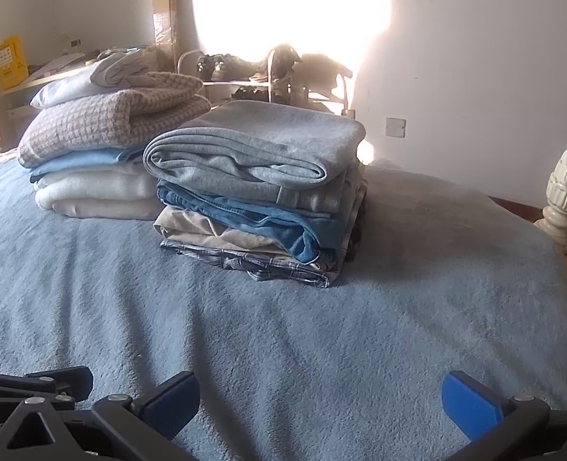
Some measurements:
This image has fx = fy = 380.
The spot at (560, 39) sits 106.2 cm from the camera.
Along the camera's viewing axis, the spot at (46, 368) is 33.8 cm out.
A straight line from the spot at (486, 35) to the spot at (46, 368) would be 162.7 cm long.
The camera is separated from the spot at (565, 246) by 56.5 cm.
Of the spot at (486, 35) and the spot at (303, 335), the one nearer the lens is the spot at (303, 335).
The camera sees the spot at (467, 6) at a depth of 115.8 cm.
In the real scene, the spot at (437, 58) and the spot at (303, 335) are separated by 136.7 cm, point to point.
